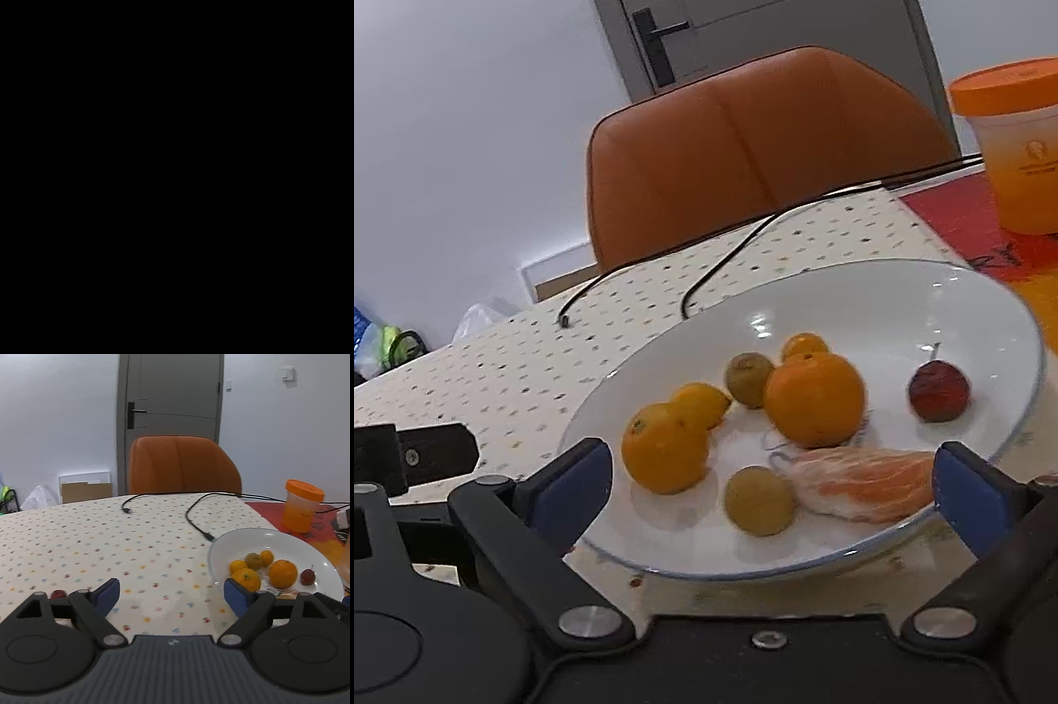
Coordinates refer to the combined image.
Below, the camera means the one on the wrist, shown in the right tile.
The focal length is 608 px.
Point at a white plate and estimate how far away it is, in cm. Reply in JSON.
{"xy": [995, 319], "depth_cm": 23.9}
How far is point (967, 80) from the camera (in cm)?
37.4
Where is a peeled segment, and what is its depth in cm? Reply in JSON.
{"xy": [866, 483], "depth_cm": 18.7}
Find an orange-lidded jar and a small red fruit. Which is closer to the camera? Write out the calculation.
Orange-lidded jar: at (1035, 146), depth ≈ 34.4 cm
Small red fruit: at (938, 390), depth ≈ 22.7 cm
Comparison: 22.7 < 34.4
Closer to the camera: small red fruit
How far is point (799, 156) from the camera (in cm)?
75.8
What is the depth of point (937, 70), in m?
1.646
